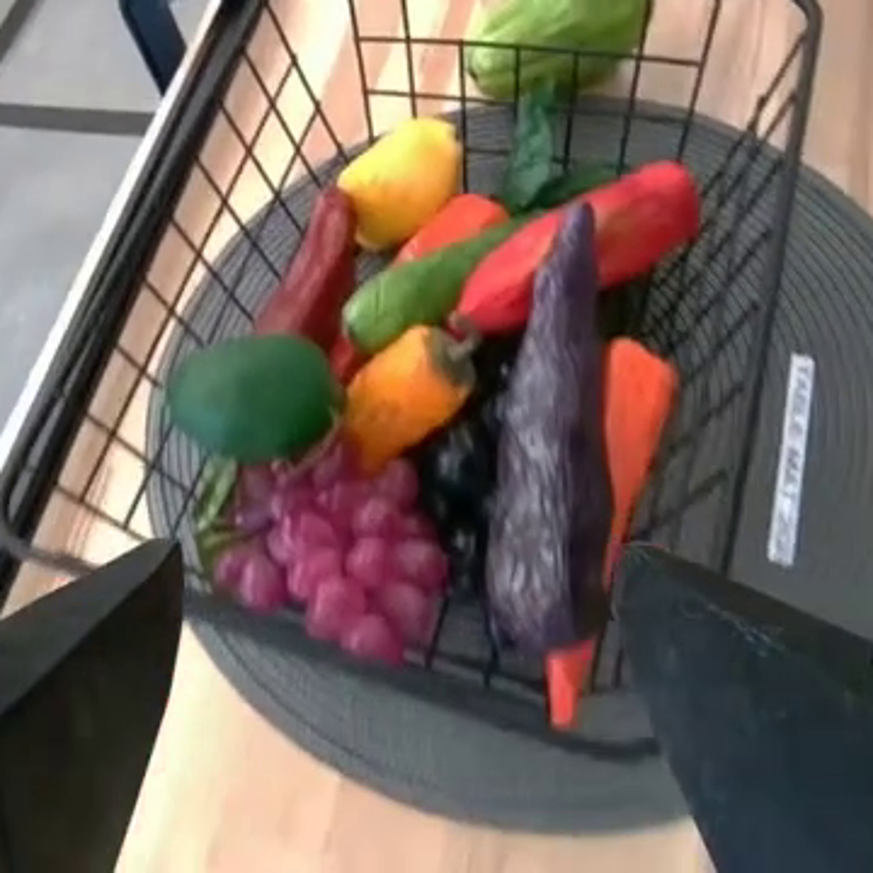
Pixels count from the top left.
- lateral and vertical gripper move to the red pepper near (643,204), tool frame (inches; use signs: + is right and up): (+4.5, +1.5)
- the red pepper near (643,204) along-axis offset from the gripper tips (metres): 0.243
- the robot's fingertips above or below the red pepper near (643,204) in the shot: below
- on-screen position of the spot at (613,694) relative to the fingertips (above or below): below
